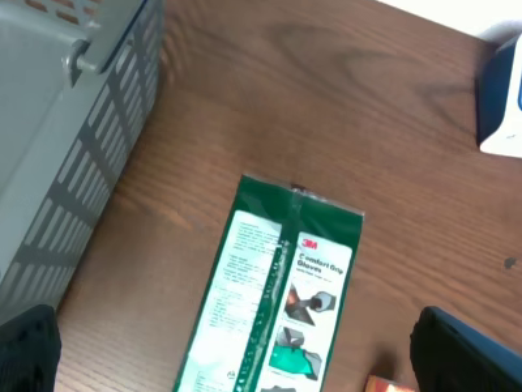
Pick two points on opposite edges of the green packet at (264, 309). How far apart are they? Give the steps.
Real span ≈ 13.5 cm
Opposite edges: (206, 292), (336, 331)
Apparent span = √((336 - 206)² + (331 - 292)²) = 136 px
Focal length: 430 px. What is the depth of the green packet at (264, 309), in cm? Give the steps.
Distance = focal length · real span / apparent span = 430 · 13.5 / 136 = 42.7 cm
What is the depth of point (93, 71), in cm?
18.8
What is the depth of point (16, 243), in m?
0.17
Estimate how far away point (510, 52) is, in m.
0.45
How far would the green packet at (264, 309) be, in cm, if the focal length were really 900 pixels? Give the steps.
Distance = focal length · real span / apparent span = 900 · 13.5 / 136 = 89.3 cm
